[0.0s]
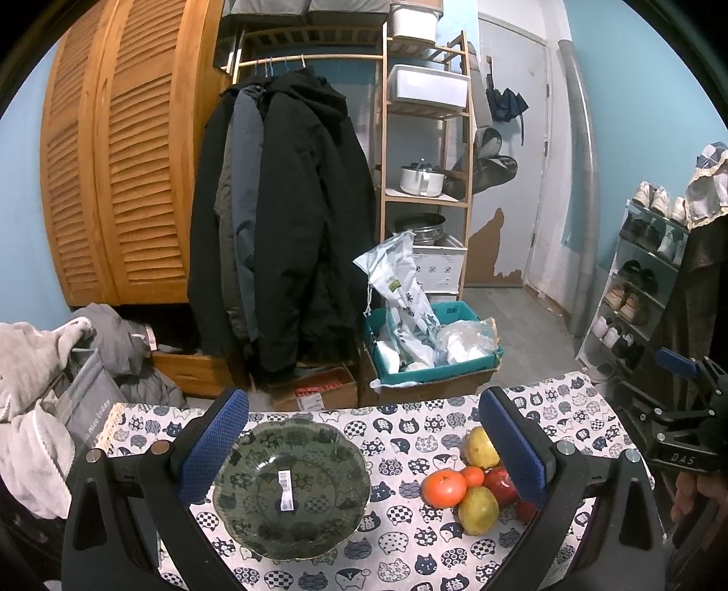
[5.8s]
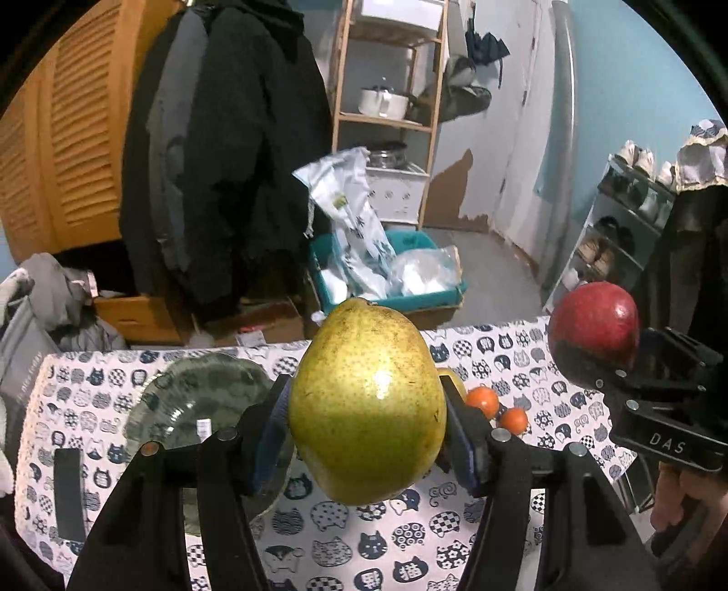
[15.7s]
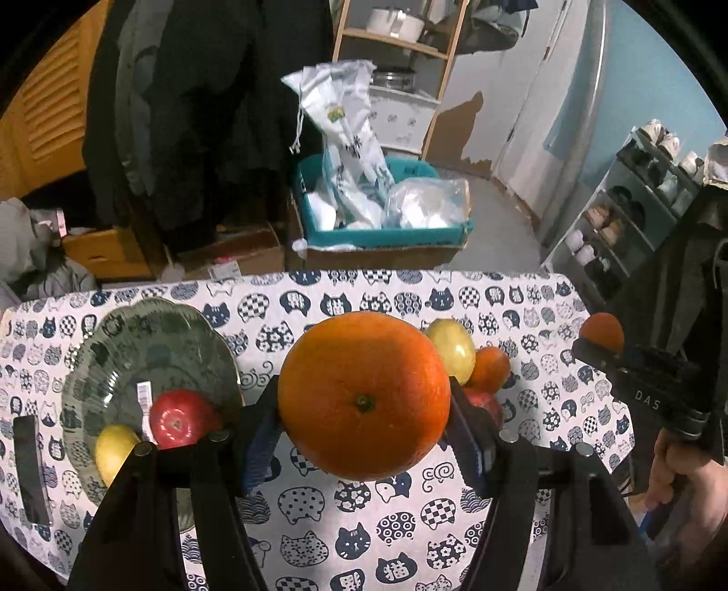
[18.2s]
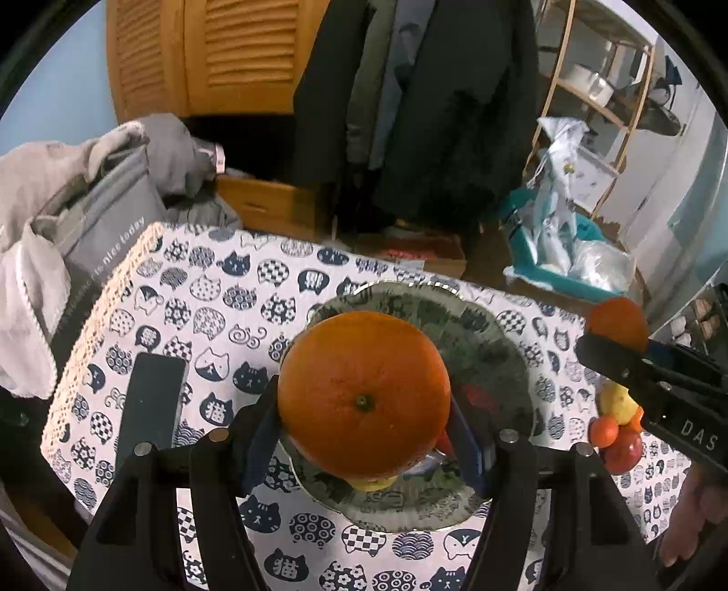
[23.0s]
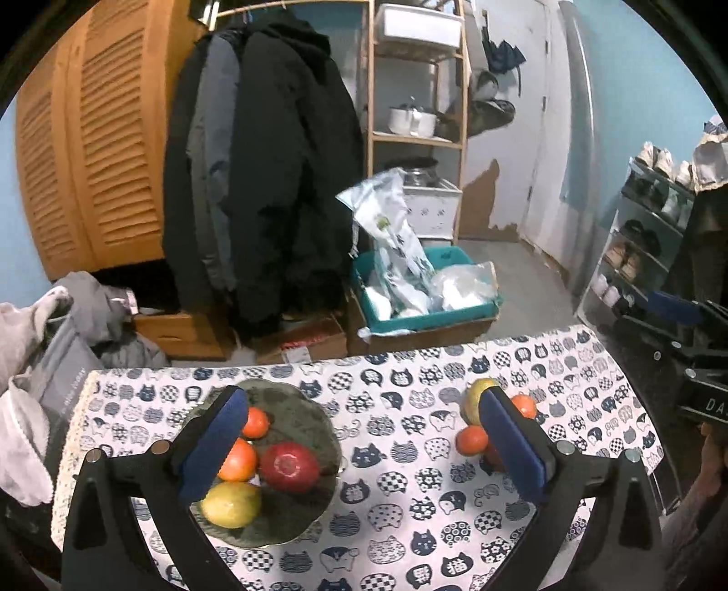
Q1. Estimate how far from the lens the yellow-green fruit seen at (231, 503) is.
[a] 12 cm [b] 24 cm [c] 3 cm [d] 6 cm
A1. [b]

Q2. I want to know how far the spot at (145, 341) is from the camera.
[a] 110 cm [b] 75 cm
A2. [b]

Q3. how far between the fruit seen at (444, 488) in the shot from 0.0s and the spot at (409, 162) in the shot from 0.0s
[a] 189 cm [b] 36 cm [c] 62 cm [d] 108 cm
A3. [d]

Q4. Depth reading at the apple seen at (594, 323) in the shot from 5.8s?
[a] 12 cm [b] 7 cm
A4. [a]

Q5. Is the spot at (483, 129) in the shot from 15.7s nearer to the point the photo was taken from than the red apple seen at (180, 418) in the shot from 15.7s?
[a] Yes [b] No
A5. [b]

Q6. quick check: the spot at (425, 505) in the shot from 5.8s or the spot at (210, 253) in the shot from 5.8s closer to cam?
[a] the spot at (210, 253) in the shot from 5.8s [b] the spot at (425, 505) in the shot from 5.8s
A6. [b]

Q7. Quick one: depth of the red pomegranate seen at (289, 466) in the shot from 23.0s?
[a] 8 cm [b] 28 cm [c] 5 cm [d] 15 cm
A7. [b]

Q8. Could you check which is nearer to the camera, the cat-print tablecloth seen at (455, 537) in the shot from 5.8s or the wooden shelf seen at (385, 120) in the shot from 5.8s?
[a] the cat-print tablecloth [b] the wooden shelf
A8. [a]

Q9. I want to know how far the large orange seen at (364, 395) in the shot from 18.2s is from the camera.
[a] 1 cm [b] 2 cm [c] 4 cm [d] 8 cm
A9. [d]

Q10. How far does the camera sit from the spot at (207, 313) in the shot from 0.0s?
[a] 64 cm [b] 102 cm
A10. [a]

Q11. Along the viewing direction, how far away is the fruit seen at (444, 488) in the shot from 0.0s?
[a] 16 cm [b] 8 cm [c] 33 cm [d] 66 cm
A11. [c]

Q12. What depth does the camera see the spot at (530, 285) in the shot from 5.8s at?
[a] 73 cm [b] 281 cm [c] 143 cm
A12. [c]

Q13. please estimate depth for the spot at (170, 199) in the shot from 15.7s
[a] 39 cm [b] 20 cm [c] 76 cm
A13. [a]

